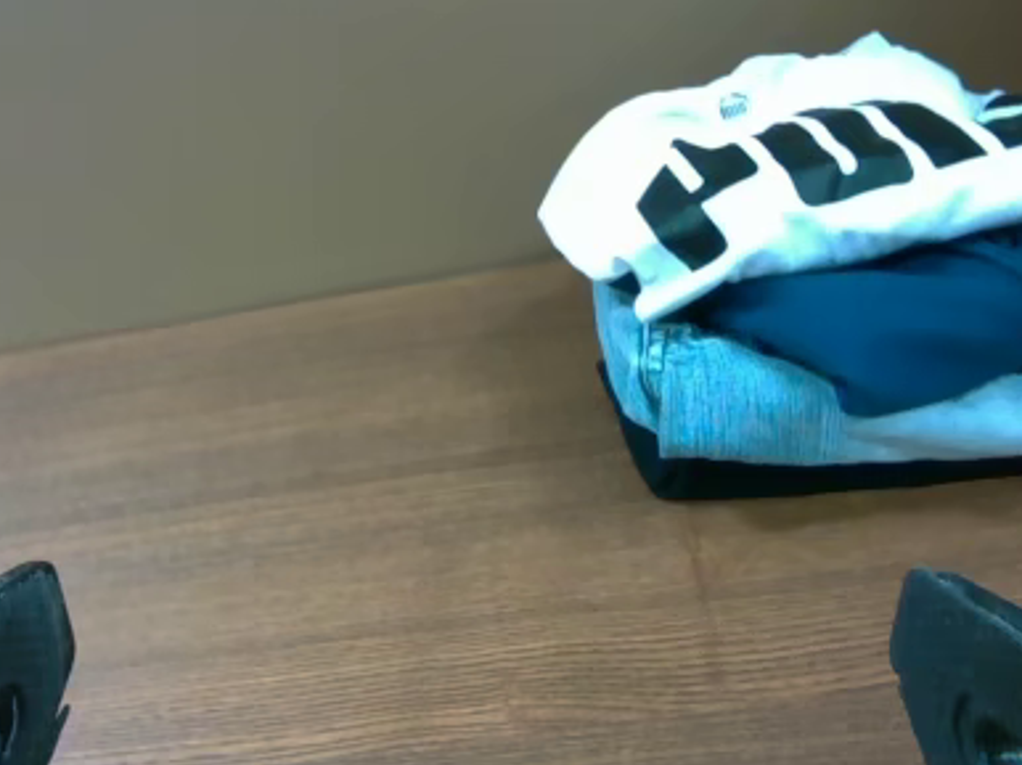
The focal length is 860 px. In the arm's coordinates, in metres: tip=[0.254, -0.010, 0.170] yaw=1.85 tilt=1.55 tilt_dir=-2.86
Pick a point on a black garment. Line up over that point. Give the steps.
Black garment: pixel (687, 480)
Where the gripper would land: below the image
Gap right in the image ≈ 0.050 m
Gap up in the image ≈ 0.228 m
Image right, in the arm's axes = (cos(yaw), sin(yaw)) = (cos(1.85), sin(1.85)) = (-0.276, 0.961)
Image up, in the arm's axes = (-sin(yaw), cos(yaw)) = (-0.961, -0.276)
Move = gap right × image right + gap up × image up = 0.050 × (-0.276, 0.961) + 0.228 × (-0.961, -0.276) = (-0.233, -0.015) m
Goal = tip + move = (0.254, -0.010) + (-0.233, -0.015) = (0.021, -0.025) m
Length of the move = √((-0.233)² + (-0.015)²) = 0.233 m
Lined up already (within 0.02 m)? 0.233 ≥ 0.02, so no
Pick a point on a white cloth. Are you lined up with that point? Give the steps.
White cloth: pixel (811, 178)
Where the gripper would land: below the image
Gap right in the image ≈ 0.114 m
Gap up in the image ≈ 0.257 m
Image right, in the arm's axes = (cos(yaw), sin(yaw)) = (cos(1.85), sin(1.85)) = (-0.276, 0.961)
Image up, in the arm's axes = (-sin(yaw), cos(yaw)) = (-0.961, -0.276)
Move = gap right × image right + gap up × image up = 0.114 × (-0.276, 0.961) + 0.257 × (-0.961, -0.276) = (-0.278, 0.039) m
Goal = tip + move = (0.254, -0.010) + (-0.278, 0.039) = (-0.024, 0.029) m
Length of the move = √((-0.278)² + 0.039²) = 0.281 m
Lined up (within 0.02 m)? 0.281 ≥ 0.02, so no
